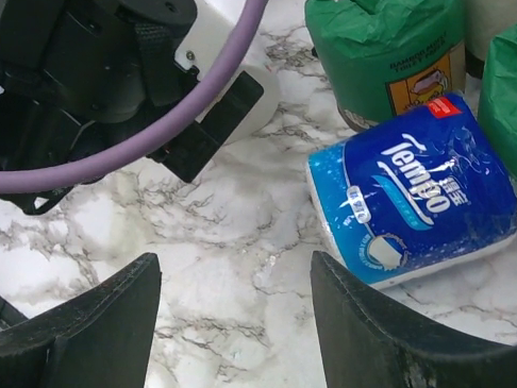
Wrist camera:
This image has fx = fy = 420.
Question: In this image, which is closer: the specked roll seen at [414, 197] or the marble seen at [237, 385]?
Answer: Checking the specked roll seen at [414, 197] against the marble seen at [237, 385], the one with less depth is the specked roll.

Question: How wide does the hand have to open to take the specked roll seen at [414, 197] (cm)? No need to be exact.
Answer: The specked roll seen at [414, 197] measures 11 centimeters across.

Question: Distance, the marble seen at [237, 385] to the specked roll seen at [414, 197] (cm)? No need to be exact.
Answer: The segment joining the marble seen at [237, 385] and the specked roll seen at [414, 197] has a length of 22 centimeters.

